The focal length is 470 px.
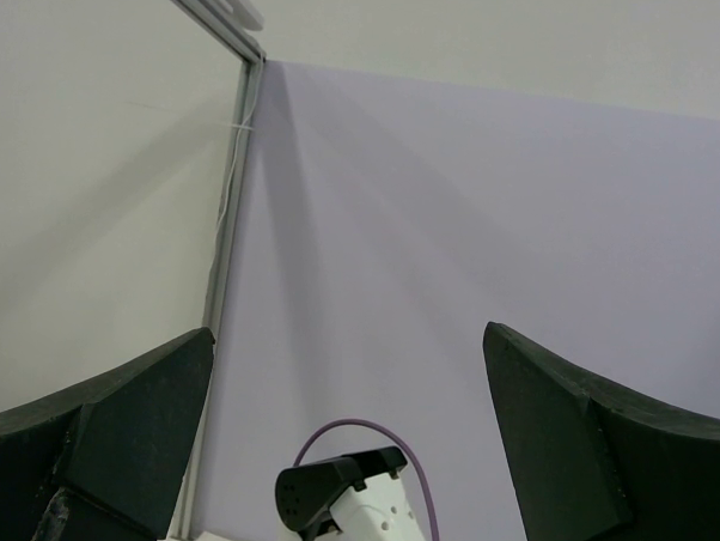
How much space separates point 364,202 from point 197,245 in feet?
1.163

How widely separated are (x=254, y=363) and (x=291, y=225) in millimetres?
255

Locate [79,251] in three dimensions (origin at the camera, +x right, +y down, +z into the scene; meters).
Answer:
(-0.583, -0.038, 0.980)

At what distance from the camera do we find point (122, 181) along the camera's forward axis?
0.956 meters

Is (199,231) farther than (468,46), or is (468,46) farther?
(199,231)

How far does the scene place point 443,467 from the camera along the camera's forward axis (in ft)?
2.582

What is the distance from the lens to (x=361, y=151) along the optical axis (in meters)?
0.790

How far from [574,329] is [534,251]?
13.7cm

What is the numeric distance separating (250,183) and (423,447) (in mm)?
542

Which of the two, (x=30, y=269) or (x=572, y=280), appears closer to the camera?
(x=572, y=280)

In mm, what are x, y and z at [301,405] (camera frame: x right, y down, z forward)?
(-102, 238, 833)

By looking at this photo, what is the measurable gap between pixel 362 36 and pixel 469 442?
709 millimetres

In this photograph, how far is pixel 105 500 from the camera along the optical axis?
0.289 ft

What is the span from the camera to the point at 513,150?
2.431 feet

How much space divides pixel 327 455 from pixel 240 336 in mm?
264

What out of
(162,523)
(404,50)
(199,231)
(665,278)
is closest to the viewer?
(162,523)

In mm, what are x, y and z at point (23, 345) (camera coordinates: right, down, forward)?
(-727, 161, 1015)

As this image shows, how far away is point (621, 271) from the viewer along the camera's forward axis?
71.7cm

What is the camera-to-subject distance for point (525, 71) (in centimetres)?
75.8

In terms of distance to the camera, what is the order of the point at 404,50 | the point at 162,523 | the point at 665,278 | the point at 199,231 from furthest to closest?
the point at 199,231, the point at 404,50, the point at 665,278, the point at 162,523

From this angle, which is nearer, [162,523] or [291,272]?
[162,523]

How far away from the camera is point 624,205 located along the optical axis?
2.334 ft

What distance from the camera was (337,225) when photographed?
80.4cm
